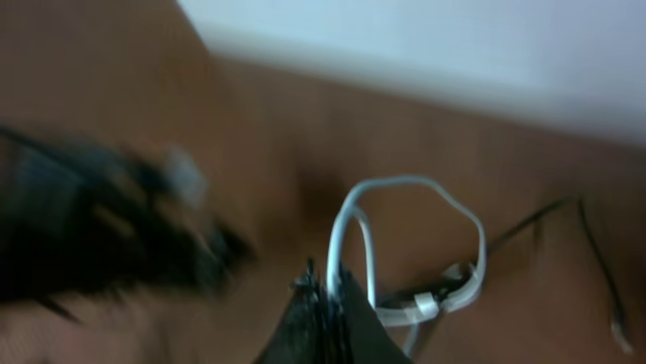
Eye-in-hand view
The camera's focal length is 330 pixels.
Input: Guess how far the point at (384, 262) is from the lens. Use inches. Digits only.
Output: 17.1
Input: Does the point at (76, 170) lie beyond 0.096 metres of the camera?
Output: Yes
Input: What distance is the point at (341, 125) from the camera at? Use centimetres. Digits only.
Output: 56.1
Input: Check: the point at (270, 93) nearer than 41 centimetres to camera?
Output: No
